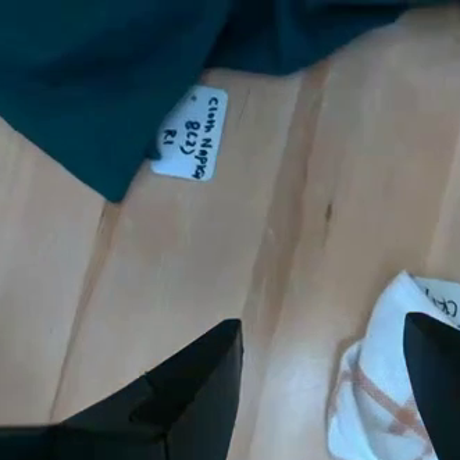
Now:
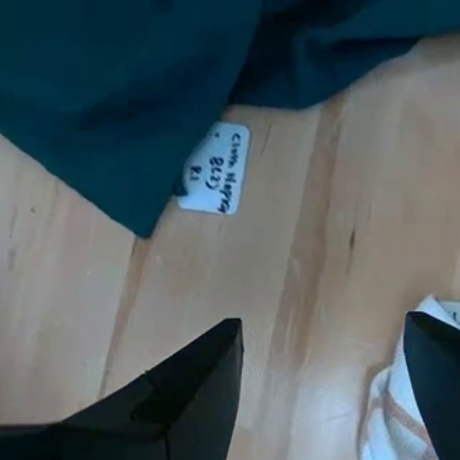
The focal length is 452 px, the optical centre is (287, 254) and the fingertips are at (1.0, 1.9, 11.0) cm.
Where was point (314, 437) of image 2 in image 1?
[283, 408]
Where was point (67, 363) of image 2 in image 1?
[30, 328]
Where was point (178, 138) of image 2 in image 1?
[155, 98]
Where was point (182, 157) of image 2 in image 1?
[158, 119]
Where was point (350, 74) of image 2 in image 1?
[333, 42]
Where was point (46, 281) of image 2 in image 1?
[9, 243]
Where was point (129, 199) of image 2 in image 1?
[99, 161]
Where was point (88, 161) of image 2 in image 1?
[56, 117]
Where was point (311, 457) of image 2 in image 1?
[279, 429]
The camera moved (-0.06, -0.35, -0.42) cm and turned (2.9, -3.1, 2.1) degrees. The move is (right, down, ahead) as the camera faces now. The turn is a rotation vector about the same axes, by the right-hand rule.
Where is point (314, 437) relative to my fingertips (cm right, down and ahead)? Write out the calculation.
Match in image 1: (283, 408)
Lens distortion: small
With the camera's turn undone = (283, 408) rotated by (-2.9, 3.1, -2.1) degrees = (314, 434)
Disparity in y = 434 - 437 = -3 px, too small to triangulate
Depth ≈ 23.3 cm
Right of the camera = (x - centre x) × depth / focal length = (314 - 287) × 23.3 / 452 = 1.4 cm
Down from the camera = (y - centre y) × depth / focal length = (437 - 254) × 23.3 / 452 = 9.4 cm
Offset = (right, down, depth) - fingertips = (1.4, 9.4, 23.3) - (1.0, 1.9, 11.0) = (0.4, 7.5, 12.3) cm
If I closed now, would that point be between the fingertips? no
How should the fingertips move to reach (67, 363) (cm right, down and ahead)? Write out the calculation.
Match in image 1: (30, 328)
Lens distortion: small
With the camera's turn undone = (30, 328) rotated by (-2.9, 3.1, -2.1) degrees = (62, 358)
Disparity in x = 62 - 67 = -5 px, too small to triangulate
Depth ≈ 24.8 cm
Right of the camera = (x - centre x) × depth / focal length = (67 - 287) × 24.8 / 452 = -12.1 cm
Down from the camera = (y - centre y) × depth / focal length = (363 - 254) × 24.8 / 452 = 6.0 cm
Offset = (right, down, depth) - fingertips = (-12.1, 6.0, 24.8) - (1.0, 1.9, 11.0) = (-13.1, 4.1, 13.8) cm
If I closed now, would that point be between the fingertips? no
